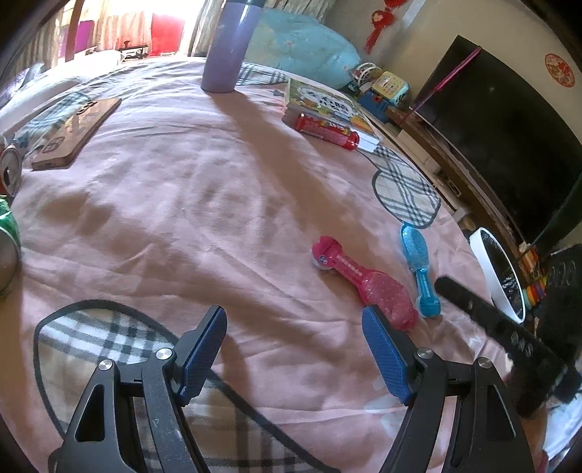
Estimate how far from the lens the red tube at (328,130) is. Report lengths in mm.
The camera is 289 mm from the red tube at (328,130).
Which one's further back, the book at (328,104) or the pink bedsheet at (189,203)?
The book is farther.
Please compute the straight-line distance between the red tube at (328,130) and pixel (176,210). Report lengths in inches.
About 9 in.
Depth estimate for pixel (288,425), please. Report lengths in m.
Maybe 0.10 m.
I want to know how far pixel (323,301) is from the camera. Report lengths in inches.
Its depth is about 6 in.
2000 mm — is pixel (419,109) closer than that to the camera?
Yes.
